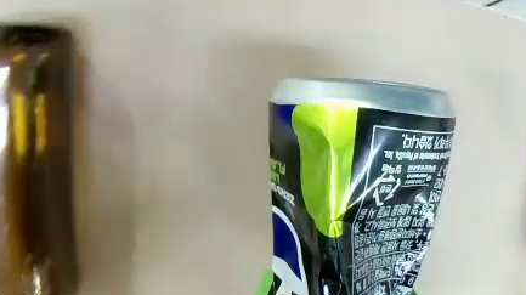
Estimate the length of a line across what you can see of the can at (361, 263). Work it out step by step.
Actual size ≈ 3.9 cm
Edges: (272, 257), (420, 267)
Size in the image = √((420 − 272)² + (267 − 257)²) = 148 px
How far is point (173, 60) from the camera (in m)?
0.17
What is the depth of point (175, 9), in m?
0.17
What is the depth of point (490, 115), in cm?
19.6
